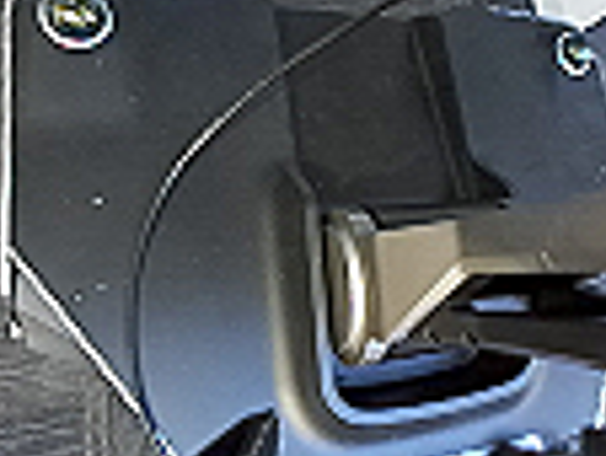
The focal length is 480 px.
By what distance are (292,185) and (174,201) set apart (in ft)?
0.319

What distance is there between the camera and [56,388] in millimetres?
624

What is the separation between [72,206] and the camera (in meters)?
0.376

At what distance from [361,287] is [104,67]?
278 millimetres

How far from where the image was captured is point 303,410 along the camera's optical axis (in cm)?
37.5

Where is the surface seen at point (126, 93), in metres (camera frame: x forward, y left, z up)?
(0.407, 0.145, 0.110)

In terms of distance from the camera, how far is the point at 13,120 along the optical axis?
0.381 m

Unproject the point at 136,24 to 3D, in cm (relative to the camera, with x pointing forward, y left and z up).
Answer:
(42.5, 14.2, 17.5)

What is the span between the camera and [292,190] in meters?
0.411

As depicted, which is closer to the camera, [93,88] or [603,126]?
[93,88]

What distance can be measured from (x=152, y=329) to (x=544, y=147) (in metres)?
0.445

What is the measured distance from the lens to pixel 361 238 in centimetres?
33.5

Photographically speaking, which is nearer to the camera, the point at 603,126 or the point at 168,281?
the point at 168,281

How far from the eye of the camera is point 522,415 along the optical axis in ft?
1.426

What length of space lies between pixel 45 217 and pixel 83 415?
0.371 meters

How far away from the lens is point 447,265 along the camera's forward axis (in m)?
0.259

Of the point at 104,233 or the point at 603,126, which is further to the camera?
the point at 603,126

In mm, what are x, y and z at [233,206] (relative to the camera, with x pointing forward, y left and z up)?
(408, 58, 18)

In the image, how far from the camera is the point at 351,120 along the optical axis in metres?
0.496

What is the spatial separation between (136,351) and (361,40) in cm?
39.8

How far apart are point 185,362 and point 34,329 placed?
0.139 m
